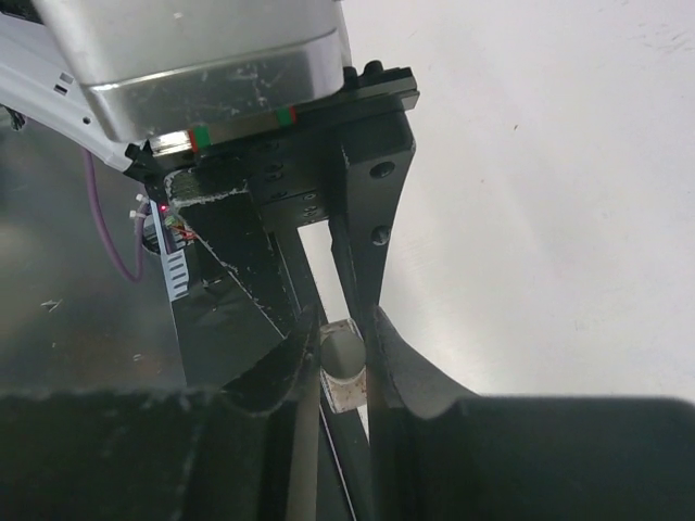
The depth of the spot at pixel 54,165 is 574 mm.
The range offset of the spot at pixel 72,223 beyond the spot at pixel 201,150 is 427 mm.
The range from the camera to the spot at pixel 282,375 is 87 mm.
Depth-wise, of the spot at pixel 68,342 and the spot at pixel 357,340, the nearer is the spot at pixel 357,340.
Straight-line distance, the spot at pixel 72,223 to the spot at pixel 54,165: 99 mm.
